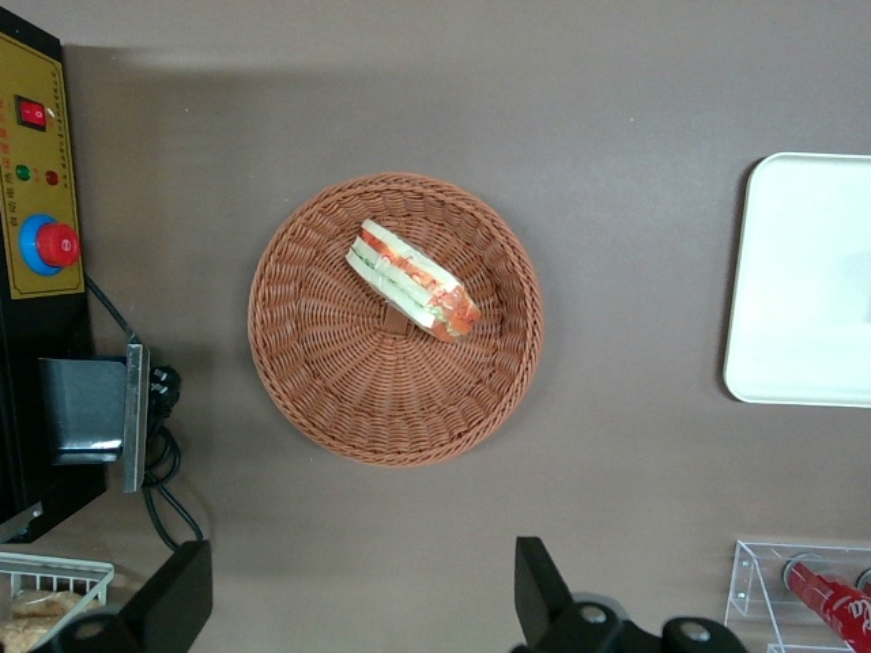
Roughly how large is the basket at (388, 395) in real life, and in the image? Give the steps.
Physical span ≈ 28.7 cm
Edge pixels: (249, 319), (542, 319)
Span in pixels = 542 - 249 = 293 px
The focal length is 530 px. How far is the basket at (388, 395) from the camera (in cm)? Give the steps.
Distance from the camera = focal length * physical span / span in pixels = 530 * 28.7 / 293 = 51.9 cm
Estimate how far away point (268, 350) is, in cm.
53.0
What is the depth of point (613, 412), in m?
0.59
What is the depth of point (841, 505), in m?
0.60
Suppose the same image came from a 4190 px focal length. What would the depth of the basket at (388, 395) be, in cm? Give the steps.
Distance from the camera = focal length * physical span / span in pixels = 4190 * 28.7 / 293 = 410.4 cm
